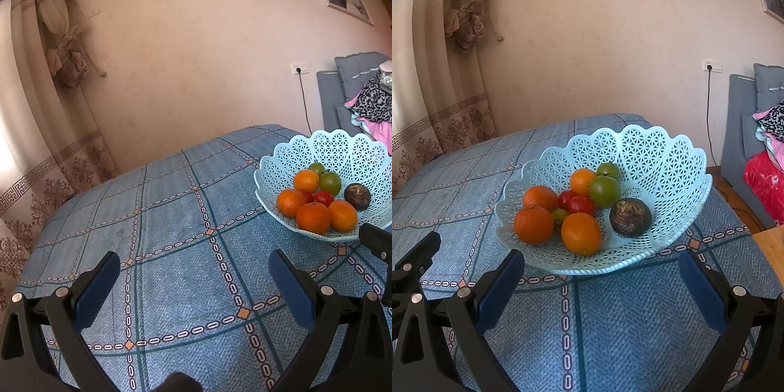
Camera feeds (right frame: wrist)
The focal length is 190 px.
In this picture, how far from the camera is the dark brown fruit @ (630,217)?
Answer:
170 mm
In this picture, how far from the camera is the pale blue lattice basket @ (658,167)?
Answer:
223 mm
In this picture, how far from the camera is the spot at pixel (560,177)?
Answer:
265 mm
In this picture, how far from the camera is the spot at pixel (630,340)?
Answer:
105 mm
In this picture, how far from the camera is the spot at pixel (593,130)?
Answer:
437 mm
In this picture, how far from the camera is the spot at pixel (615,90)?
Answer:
1072 mm
